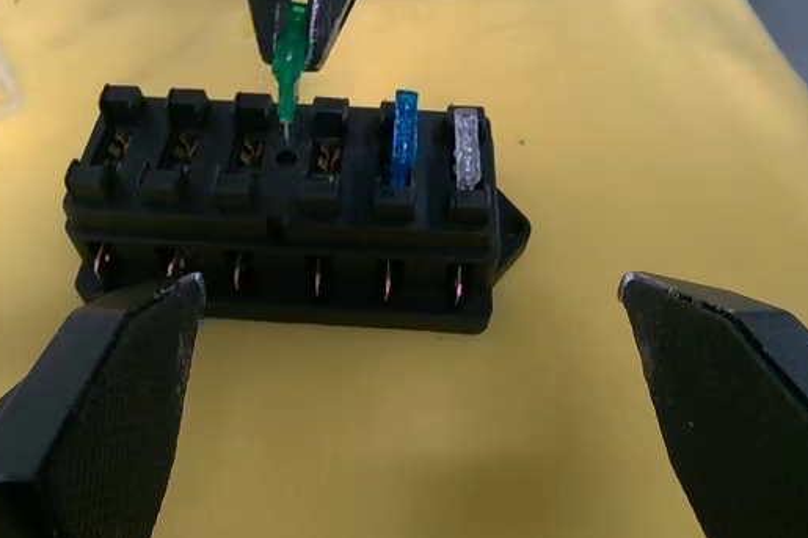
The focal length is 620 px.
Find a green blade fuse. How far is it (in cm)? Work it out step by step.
Pixel: (294, 43)
Edges: (279, 113), (301, 4)
Apparent size = √((301 − 279)² + (113 − 4)²) = 111 px
True size ≈ 1.9 cm
Depth = focal length × true size / apparent size = 620 × 1.9 / 111 = 10.6 cm
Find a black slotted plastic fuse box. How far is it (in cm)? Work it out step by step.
Pixel: (189, 182)
Edges: (66, 194), (528, 224)
Apparent size = √((528 − 66)² + (224 − 194)²) = 463 px
True size ≈ 9.6 cm
Depth = focal length × true size / apparent size = 620 × 9.6 / 463 = 12.9 cm
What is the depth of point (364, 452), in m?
0.115
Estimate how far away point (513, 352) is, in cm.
12.8
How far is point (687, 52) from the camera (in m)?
0.184
